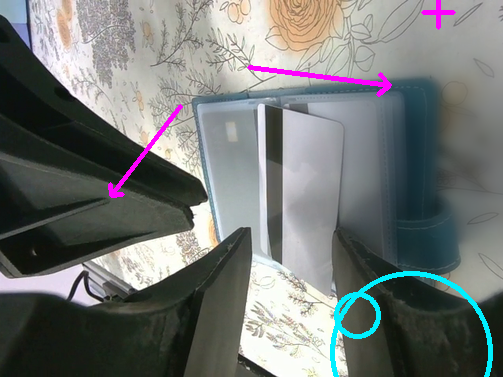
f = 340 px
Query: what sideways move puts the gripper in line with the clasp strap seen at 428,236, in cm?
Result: 4.8 centimeters right
